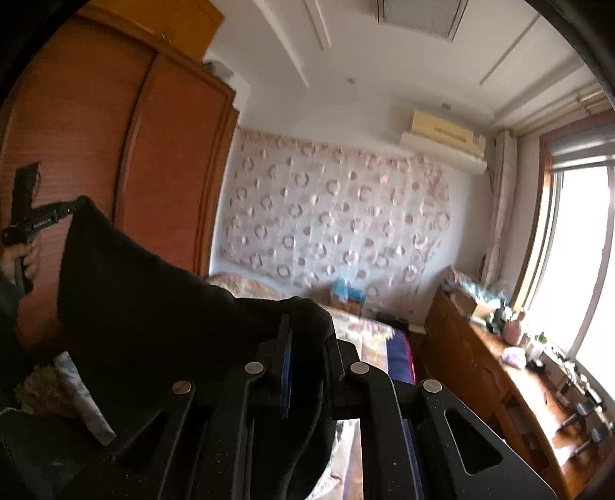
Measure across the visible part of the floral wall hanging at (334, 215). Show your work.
True size ≈ 140.2 cm
Edges: (323, 286), (346, 147)
Size in the image = √((346 − 323)² + (286 − 147)²) = 141 px
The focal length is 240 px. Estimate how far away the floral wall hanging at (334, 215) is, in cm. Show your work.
Depth = focal length × true size ÷ size in the image = 240 × 140.2 ÷ 141 = 238.6 cm
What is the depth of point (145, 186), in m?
0.905
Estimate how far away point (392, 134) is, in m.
2.002
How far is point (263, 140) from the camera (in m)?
2.266
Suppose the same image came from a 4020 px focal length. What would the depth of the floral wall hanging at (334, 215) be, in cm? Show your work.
Depth = focal length × true size ÷ size in the image = 4020 × 140.2 ÷ 141 = 3997.2 cm
